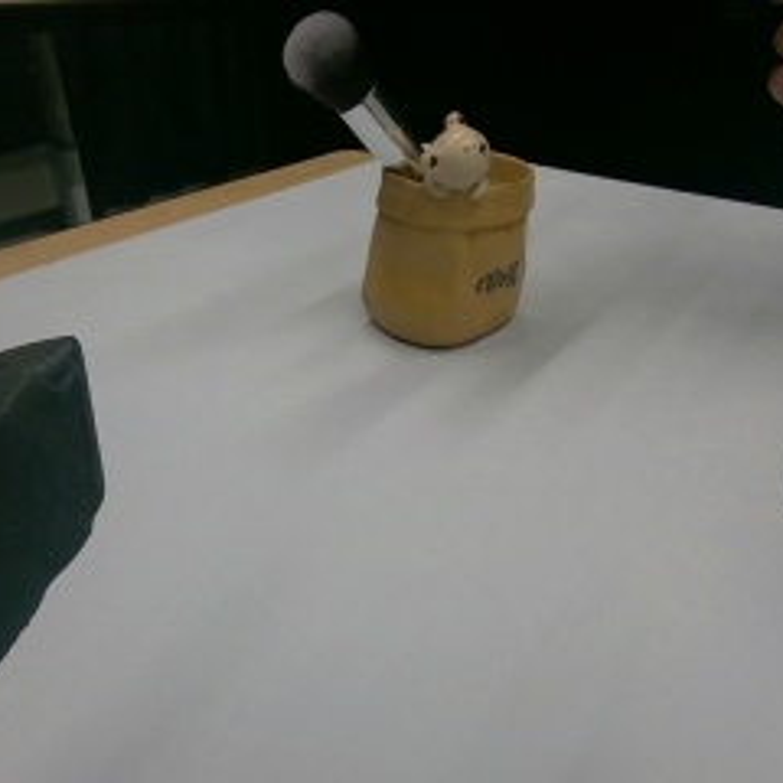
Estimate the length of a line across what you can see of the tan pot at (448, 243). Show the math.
Real span ~ 7.4 cm
Opposite edges: (372, 238), (524, 257)
Apparent span = sqrt((524 - 372)**2 + (257 - 238)**2) = 153 px
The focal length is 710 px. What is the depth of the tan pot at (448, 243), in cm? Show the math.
Distance from the camera = focal length * real span / apparent span = 710 * 7.4 / 153 = 34.3 cm
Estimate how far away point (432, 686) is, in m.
0.190
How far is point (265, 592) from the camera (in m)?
0.217
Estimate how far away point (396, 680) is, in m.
0.192
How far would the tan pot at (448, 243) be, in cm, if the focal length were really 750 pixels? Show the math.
Distance from the camera = focal length * real span / apparent span = 750 * 7.4 / 153 = 36.3 cm
